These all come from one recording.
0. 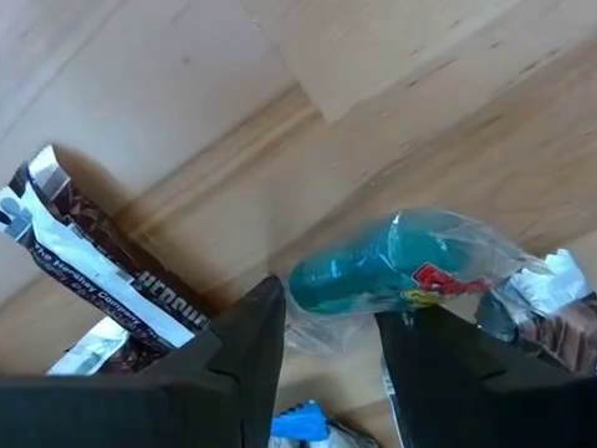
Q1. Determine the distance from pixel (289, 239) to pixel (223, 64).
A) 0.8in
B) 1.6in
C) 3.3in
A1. B

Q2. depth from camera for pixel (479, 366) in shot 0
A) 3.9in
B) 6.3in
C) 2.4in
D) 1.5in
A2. C

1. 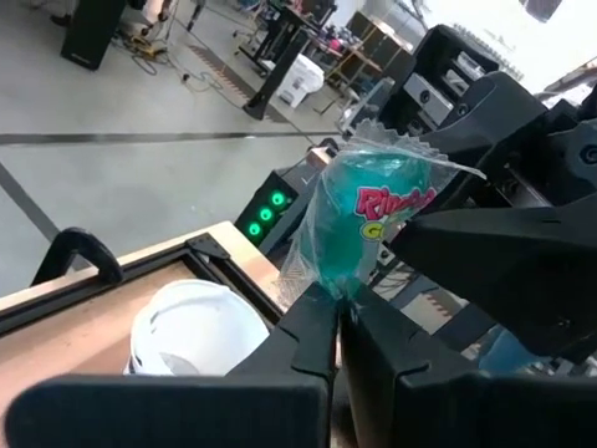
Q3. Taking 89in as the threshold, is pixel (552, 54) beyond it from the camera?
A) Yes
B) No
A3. A

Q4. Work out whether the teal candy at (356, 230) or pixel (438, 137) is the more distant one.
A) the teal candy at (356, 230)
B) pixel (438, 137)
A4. B

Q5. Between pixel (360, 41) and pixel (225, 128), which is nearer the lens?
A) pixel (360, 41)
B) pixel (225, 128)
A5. B

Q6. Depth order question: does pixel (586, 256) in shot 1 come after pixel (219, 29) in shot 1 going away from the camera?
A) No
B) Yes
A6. A

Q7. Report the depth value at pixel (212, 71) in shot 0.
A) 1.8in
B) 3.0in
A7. B

